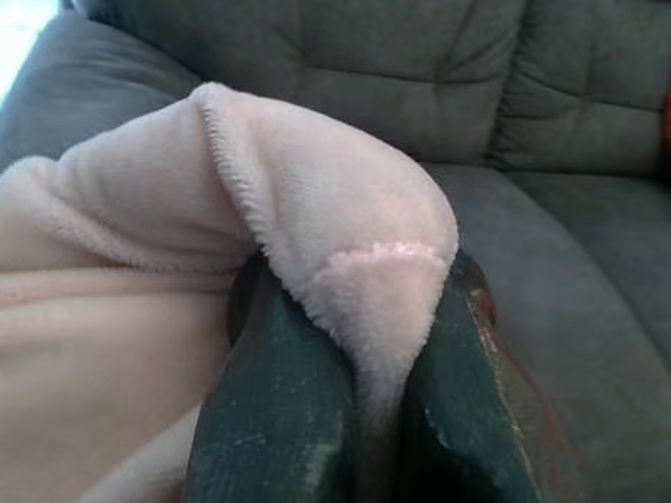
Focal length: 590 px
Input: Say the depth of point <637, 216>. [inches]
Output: about 37.1 in
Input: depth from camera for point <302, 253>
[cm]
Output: about 6.7 cm
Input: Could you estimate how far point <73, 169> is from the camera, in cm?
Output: about 11.0 cm
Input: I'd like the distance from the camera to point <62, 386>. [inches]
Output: about 3.8 in
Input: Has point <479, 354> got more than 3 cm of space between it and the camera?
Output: yes
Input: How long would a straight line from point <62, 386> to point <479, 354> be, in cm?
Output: about 7.1 cm
